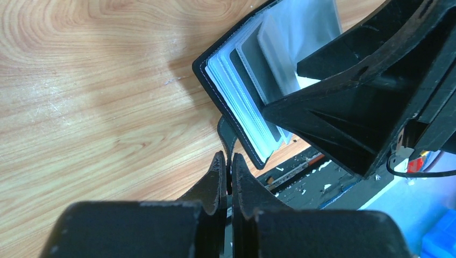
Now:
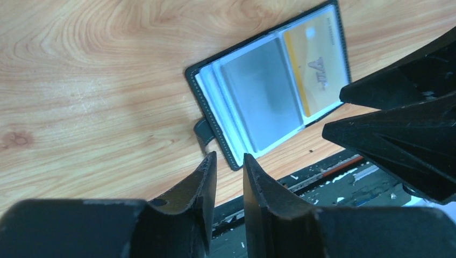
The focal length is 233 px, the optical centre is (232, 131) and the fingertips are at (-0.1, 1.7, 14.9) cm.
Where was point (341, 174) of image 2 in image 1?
[326, 161]
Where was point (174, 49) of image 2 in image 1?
[134, 40]
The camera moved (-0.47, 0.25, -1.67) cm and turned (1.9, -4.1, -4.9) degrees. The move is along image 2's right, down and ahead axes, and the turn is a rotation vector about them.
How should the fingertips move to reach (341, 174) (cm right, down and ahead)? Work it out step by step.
Same point in image 1: (326, 161)
Lens distortion: small
Without the rotation = (326, 161) rotated by (-1.9, 4.1, 4.9) degrees = (343, 179)
Shift in y = 179 − 174 = 5 px, too small to triangulate
Depth by eye ≈ 29.6 cm
Right of the camera = (x − centre x) × depth / focal length = (341 − 232) × 29.6 / 233 = 13.8 cm
Down from the camera = (y − centre y) × depth / focal length = (174 − 131) × 29.6 / 233 = 5.5 cm
Offset = (right, down, depth) − fingertips = (13.8, 5.5, 29.6) − (-0.1, 1.7, 14.9) = (13.9, 3.8, 14.7) cm
Between the fingers? no
